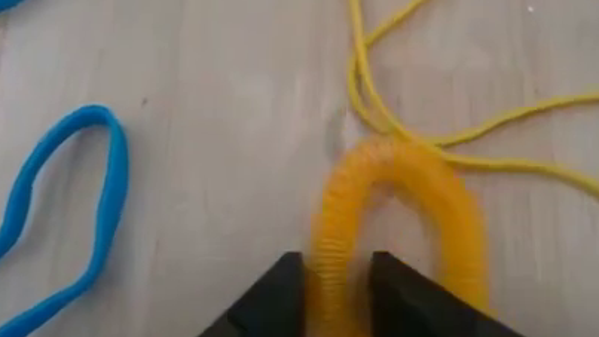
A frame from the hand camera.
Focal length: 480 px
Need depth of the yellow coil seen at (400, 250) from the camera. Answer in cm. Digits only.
10.2

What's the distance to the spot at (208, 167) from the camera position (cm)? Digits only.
10.7

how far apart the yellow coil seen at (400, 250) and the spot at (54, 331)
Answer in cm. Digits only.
7.5

